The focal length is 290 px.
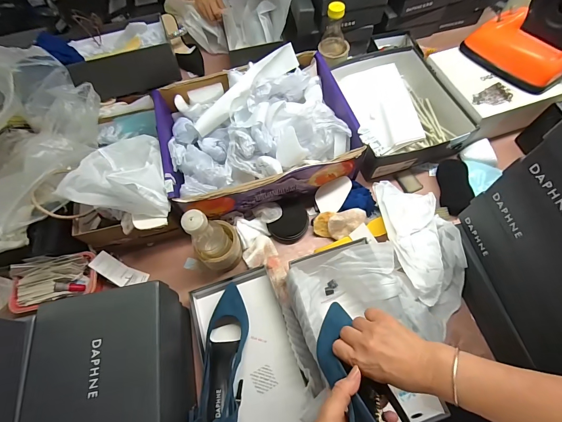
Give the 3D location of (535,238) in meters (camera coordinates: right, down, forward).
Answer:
(0.345, 0.037, 0.396)

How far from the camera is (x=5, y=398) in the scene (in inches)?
14.44

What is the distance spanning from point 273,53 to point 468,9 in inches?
26.47

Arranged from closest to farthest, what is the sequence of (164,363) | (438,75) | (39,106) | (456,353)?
(456,353) → (164,363) → (39,106) → (438,75)

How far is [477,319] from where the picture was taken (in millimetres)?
562

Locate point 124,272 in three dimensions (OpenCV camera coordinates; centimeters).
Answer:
(-33.5, 13.2, 62.6)

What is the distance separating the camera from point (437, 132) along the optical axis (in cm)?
71.8

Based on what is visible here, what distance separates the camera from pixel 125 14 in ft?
7.302

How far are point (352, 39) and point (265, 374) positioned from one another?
88.2 centimetres

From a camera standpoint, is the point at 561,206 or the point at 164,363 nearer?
the point at 561,206

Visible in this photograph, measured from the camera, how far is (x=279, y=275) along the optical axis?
0.616 meters

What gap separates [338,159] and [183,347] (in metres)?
0.446

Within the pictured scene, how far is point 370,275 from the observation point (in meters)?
0.521

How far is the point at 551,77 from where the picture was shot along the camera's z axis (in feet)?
2.074

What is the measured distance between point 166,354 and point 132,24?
0.724m

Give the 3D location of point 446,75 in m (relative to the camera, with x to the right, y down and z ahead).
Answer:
(0.394, -0.324, 0.699)

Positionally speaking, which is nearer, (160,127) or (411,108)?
(160,127)

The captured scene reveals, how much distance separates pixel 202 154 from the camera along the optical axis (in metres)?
0.611

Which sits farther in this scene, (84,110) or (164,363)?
(84,110)

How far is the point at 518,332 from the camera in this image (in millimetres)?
471

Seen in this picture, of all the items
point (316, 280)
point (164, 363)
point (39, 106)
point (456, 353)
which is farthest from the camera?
point (39, 106)

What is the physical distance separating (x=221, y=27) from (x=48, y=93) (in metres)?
0.522

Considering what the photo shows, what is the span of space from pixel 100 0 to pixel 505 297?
110.68 inches
